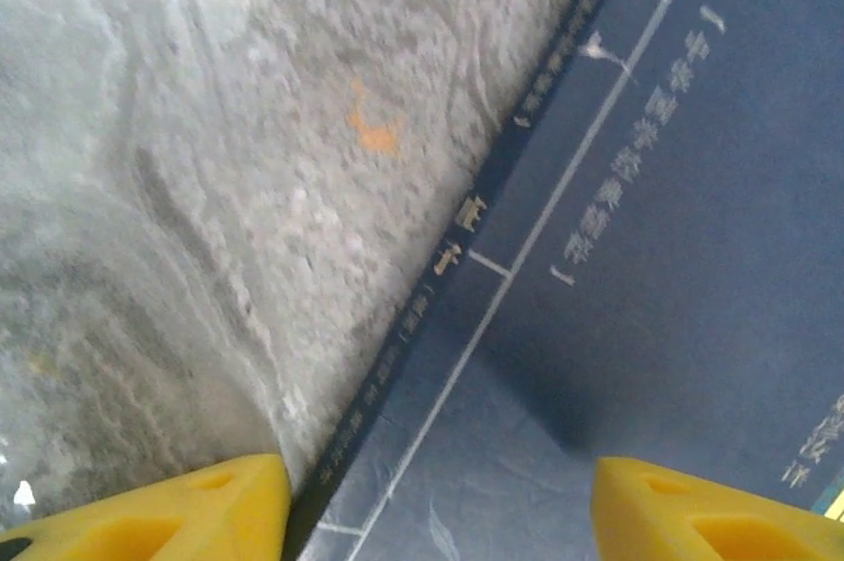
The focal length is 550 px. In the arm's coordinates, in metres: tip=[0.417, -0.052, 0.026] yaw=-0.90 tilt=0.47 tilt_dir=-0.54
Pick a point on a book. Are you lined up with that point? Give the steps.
Book: pixel (643, 284)
Going straight down, the gripper lands at: (429, 475)
Error right in the picture ≈ 0.041 m
Error up in the picture ≈ 0.031 m
Picture right, in the arm's axes = (cos(yaw), sin(yaw)) = (cos(-0.90), sin(-0.90)) = (0.622, -0.783)
Picture up, in the arm's axes = (-sin(yaw), cos(yaw)) = (0.783, 0.622)
Move = error right × picture right + error up × picture up = 0.041 × (0.622, -0.783) + 0.031 × (0.783, 0.622) = (0.050, -0.013) m
Goal = tip + move = (0.417, -0.052) + (0.050, -0.013) = (0.467, -0.065) m
Length of the move = √(0.050² + (-0.013)²) = 0.052 m
Lined up (within 0.02 m)? 0.052 ≥ 0.02, so no
